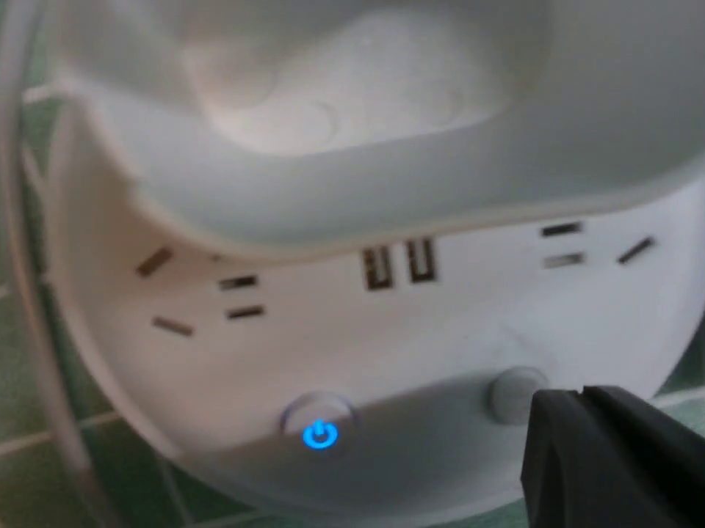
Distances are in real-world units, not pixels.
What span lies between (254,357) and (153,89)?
6.1cm

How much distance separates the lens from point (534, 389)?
0.139m

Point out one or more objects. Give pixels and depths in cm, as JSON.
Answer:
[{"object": "blue-lit power button", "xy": [319, 433], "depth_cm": 13.6}, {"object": "cup holder", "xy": [371, 117], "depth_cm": 11.9}, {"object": "plain round button", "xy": [510, 392], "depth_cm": 13.9}]

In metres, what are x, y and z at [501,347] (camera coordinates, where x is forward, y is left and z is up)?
(0.137, -0.030, -0.017)

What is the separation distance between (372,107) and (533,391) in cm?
6.7

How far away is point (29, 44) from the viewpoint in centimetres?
13.4

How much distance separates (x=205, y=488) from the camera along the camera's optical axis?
0.174 meters

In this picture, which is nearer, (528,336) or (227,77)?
(227,77)

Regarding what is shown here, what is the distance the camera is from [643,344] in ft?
0.465

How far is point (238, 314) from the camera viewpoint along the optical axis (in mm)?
127

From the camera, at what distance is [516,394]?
0.456 ft

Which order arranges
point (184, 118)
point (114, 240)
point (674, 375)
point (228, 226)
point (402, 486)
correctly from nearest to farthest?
point (228, 226)
point (184, 118)
point (114, 240)
point (402, 486)
point (674, 375)

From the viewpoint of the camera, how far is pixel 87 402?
0.162m

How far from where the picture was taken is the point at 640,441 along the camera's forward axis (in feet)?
0.324

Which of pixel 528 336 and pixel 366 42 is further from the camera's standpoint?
pixel 528 336

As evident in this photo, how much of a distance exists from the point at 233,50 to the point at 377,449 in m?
0.085

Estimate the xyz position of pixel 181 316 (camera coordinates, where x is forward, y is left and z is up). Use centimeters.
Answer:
(12.6, 3.3, -1.0)

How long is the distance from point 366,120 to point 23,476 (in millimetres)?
127
